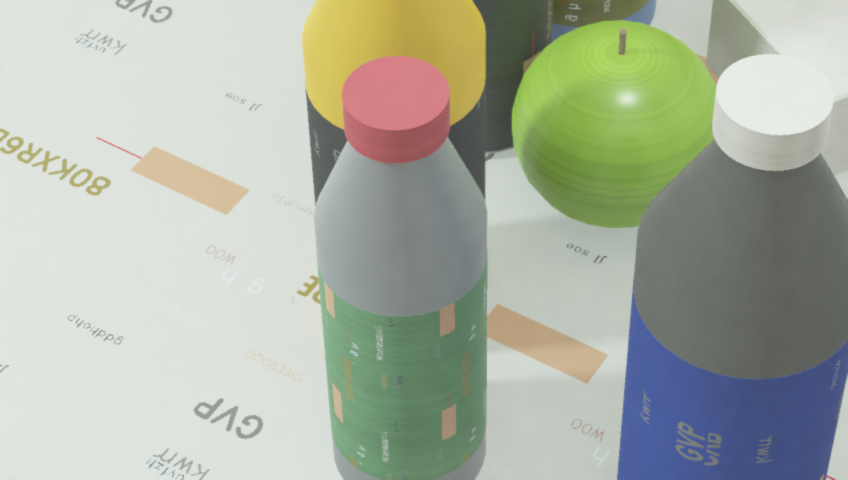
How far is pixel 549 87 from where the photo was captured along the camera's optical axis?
2.419 ft

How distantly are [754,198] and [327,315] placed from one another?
0.490ft

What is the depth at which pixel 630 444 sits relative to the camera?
0.638 meters

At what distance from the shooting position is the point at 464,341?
64.0cm

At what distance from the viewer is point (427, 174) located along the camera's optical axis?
596 millimetres

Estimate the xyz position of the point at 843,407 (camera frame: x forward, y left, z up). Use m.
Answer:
(0.717, -0.142, -0.057)

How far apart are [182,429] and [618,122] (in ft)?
0.596

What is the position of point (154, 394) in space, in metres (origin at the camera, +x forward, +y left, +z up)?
(0.726, 0.093, -0.053)

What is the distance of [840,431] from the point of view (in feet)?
2.329

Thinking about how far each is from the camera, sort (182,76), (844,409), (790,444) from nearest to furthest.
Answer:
(790,444)
(844,409)
(182,76)

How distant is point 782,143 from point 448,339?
0.139m

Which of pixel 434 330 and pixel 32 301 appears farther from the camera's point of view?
pixel 32 301

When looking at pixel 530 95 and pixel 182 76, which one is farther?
pixel 182 76

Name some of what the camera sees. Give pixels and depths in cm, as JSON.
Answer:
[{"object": "bottle", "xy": [403, 283], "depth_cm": 60.9}]

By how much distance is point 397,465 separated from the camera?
2.211 feet

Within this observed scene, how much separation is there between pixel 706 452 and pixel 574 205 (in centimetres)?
15.8

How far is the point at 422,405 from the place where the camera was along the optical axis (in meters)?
0.652

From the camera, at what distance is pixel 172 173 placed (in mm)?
798
